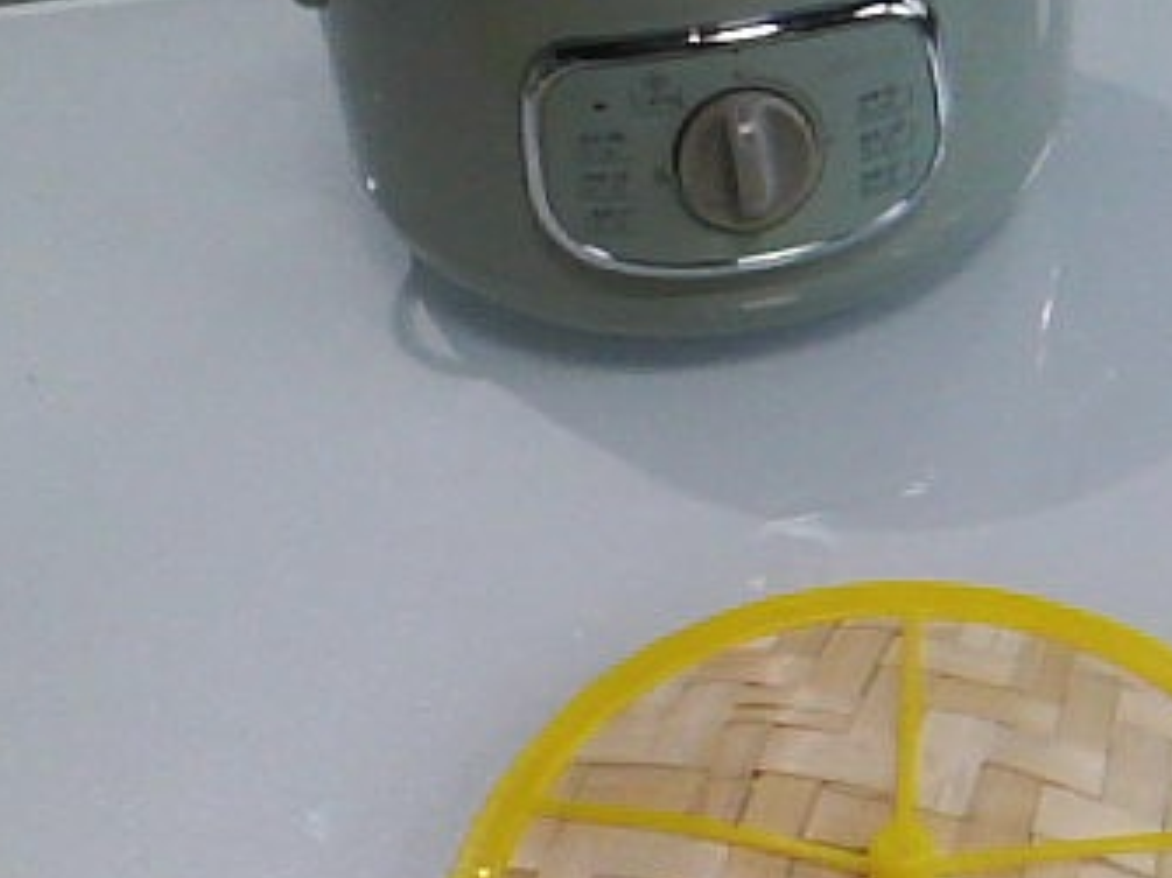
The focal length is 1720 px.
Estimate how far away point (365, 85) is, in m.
0.521
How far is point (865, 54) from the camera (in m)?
0.472
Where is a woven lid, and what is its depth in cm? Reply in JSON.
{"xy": [837, 809], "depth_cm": 40.1}
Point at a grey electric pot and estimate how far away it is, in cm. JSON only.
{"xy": [652, 106], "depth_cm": 47.1}
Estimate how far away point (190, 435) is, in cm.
55.9
